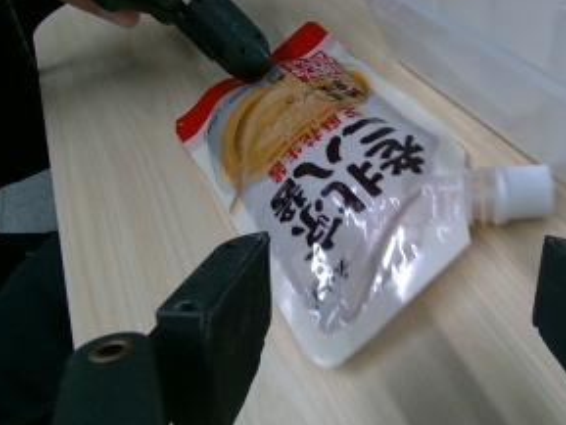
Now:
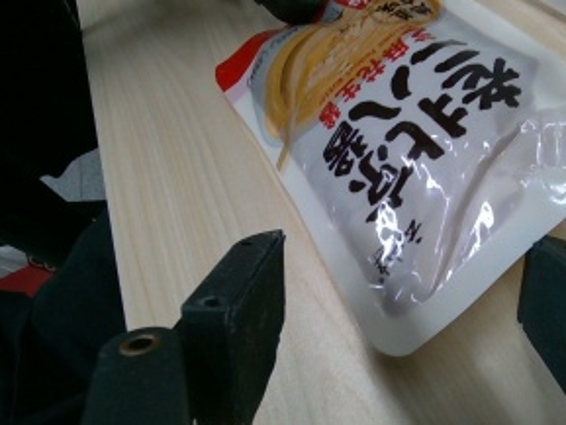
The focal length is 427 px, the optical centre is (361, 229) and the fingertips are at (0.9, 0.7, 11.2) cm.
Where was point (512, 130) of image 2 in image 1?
[415, 191]
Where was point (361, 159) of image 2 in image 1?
[301, 209]
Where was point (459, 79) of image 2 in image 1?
[378, 150]
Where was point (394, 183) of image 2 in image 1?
[328, 230]
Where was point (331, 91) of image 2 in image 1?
[279, 151]
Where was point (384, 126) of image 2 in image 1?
[320, 184]
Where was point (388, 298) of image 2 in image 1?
[322, 320]
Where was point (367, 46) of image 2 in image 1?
[308, 116]
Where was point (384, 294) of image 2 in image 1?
[319, 317]
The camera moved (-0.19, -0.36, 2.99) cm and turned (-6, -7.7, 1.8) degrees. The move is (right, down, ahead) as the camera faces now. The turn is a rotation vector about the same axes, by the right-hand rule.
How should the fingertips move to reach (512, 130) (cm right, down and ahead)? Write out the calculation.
In image 1: (415, 191)
Lens distortion: small
With the camera's turn undone = (415, 191) rotated by (6, 7.7, -1.8) degrees = (474, 141)
Parallax in x = 474 − 512 = -38 px
Pixels from centre = 474 − 361 = 113 px
Depth = (focal length × move right − pixels from centre × move ahead) / parallax = (427 × (-0.19) − 113 × 2.99) / (-38) = (-81.13 − 337.87) / (-38) = -419 / (-38) = 11.0 cm
Right of the camera = (x − centre x) × depth / focal length = (512 − 361) × 11.0 / 427 = 3.9 cm
Down from the camera = (y − centre y) × depth / focal length = (130 − 229) × 11.0 / 427 = -2.6 cm
Offset = (right, down, depth) − fingertips = (3.9, -2.6, 11.0) − (0.9, 0.7, 11.2) = (3.0, -3.3, -0.2) cm
Between the fingers? no
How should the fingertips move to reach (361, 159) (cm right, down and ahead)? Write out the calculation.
In image 1: (301, 209)
Lens distortion: small
With the camera's turn undone = (301, 209) rotated by (6, 7.7, -1.8) degrees = (357, 165)
Parallax in y = 165 − 159 = 6 px, too small to triangulate
Depth by eye ≈ 12.2 cm
Right of the camera = (x − centre x) × depth / focal length = (361 − 361) × 12.2 / 427 = 0.0 cm
Down from the camera = (y − centre y) × depth / focal length = (159 − 229) × 12.2 / 427 = -2.0 cm
Offset = (right, down, depth) − fingertips = (0.0, -2.0, 12.2) − (0.9, 0.7, 11.2) = (-0.9, -2.7, 1.0) cm
Between the fingers? no
